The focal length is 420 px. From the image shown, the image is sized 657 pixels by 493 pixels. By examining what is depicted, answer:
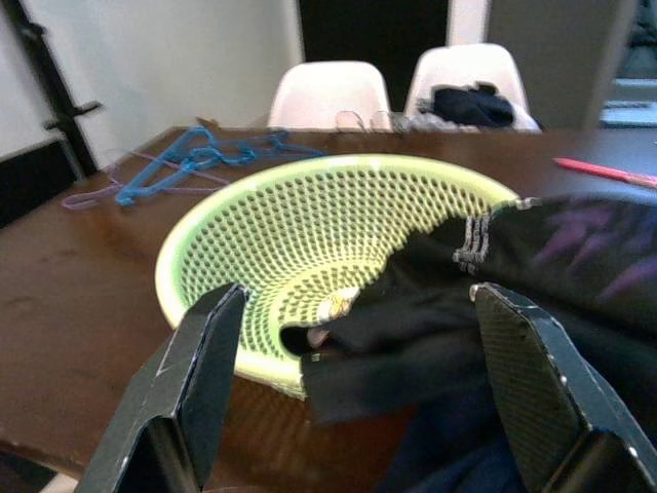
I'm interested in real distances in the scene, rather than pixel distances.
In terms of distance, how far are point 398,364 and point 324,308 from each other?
0.199m

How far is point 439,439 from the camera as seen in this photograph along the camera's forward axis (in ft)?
0.823

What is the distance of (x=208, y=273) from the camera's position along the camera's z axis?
0.384 meters

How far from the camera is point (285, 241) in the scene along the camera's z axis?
18.26 inches

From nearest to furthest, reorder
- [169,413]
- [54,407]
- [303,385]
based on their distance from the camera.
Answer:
[169,413] → [303,385] → [54,407]

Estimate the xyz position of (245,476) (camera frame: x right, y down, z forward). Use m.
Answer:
(-0.055, 0.149, 0.272)

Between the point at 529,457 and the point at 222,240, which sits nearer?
the point at 529,457

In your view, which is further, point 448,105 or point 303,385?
point 448,105

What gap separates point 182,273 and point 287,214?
150 millimetres

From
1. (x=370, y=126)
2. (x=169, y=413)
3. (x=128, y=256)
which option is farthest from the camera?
(x=370, y=126)

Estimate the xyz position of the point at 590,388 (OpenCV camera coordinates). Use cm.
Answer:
(4.4, 2.4, 7.1)

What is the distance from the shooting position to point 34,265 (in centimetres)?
51.3

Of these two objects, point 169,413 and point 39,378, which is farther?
point 39,378

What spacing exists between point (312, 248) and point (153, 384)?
39.9 cm

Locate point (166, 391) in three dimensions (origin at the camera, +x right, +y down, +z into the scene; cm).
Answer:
(-2.7, 2.4, 7.0)

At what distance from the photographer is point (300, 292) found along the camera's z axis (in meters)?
0.426

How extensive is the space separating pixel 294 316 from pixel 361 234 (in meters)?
0.131

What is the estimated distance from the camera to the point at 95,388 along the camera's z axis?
0.344 meters

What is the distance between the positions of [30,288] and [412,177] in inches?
17.44

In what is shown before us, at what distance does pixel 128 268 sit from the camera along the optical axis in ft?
1.607

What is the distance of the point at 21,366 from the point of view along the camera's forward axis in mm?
372

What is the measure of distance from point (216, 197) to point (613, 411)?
0.401 meters

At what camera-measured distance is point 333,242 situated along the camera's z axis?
0.474 meters
